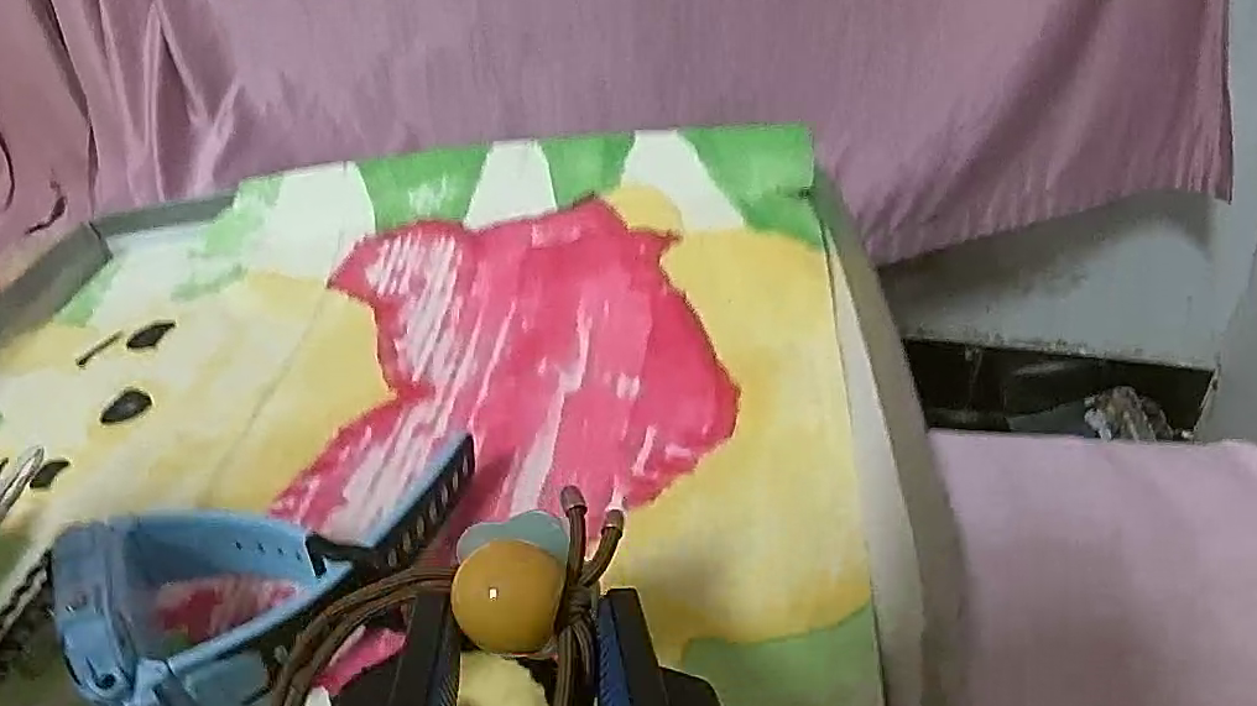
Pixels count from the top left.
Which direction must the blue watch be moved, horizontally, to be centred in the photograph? Right
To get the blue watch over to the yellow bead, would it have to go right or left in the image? Right
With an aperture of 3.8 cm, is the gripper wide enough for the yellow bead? Yep
